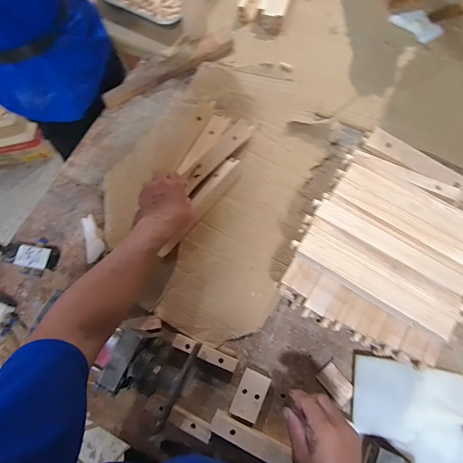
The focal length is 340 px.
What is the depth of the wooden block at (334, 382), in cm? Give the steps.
Opposite edges: (319, 370), (350, 406)
True size ≈ 8.5 cm
Size in pixels = √((350 − 319)² + (406 − 370)²) = 48 px
Depth = focal length × true size ÷ size in pixels = 340 × 8.5 ÷ 48 = 60.2 cm
